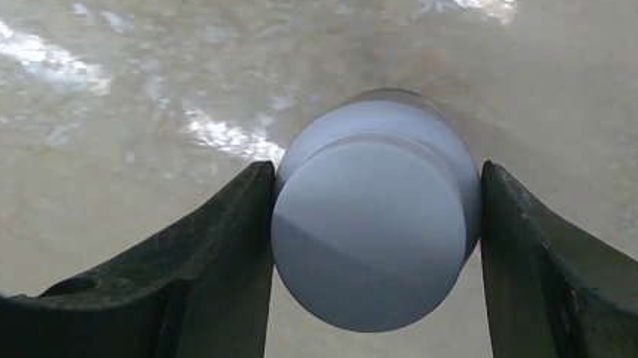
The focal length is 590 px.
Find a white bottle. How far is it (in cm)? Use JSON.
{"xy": [375, 227], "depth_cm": 11.5}
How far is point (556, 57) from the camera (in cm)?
23.0
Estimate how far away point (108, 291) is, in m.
0.071
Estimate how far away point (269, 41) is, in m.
0.225
